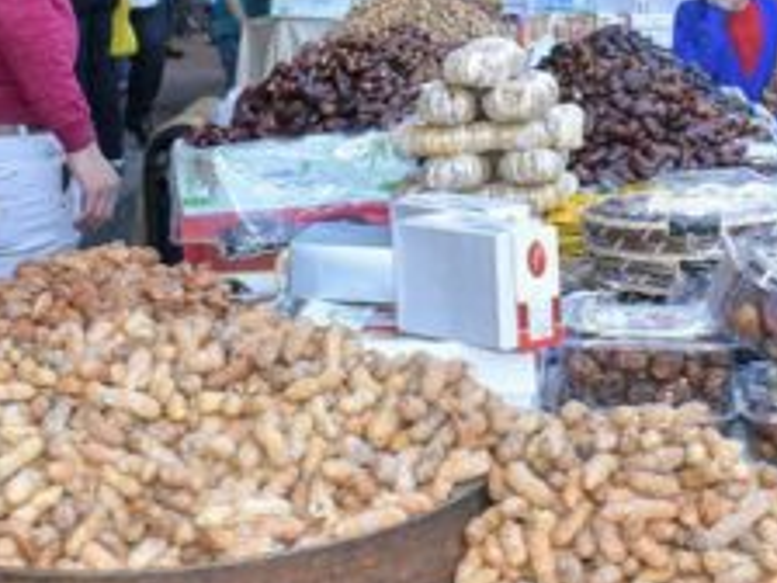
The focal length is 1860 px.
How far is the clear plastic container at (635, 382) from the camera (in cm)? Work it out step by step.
Opposite edges: (559, 366), (733, 381)
Real span ≈ 32.5 cm
Span in pixels = √((733 − 559)² + (381 − 366)²) = 175 px
Depth = focal length × real span / span in pixels = 1860 × 32.5 / 175 = 345.4 cm
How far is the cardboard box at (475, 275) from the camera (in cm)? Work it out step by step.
Opposite edges: (393, 274), (560, 274)
Real span ≈ 28.9 cm
Span in pixels = 560 − 393 = 167 px
Depth = focal length × real span / span in pixels = 1860 × 28.9 / 167 = 321.9 cm
